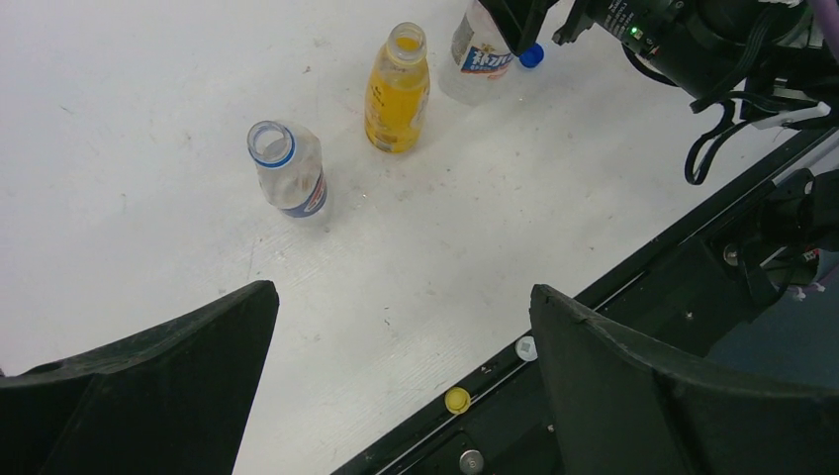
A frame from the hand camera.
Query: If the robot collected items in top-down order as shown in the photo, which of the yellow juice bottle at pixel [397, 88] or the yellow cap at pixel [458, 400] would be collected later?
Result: the yellow cap
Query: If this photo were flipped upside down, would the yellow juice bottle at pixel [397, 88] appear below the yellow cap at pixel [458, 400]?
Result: yes
